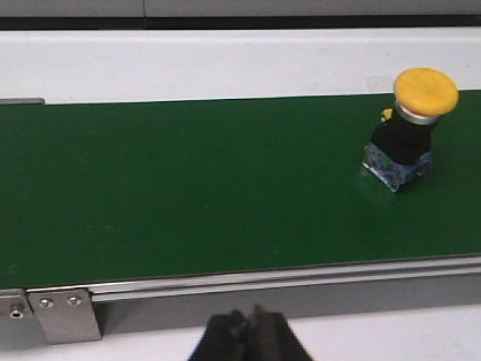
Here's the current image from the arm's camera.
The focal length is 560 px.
The span of the yellow button at (426, 92) from edge to edge is 1.4 in.
Going straight from the yellow button at (426, 92) to the metal bracket at (64, 310) covers 9.8 in.
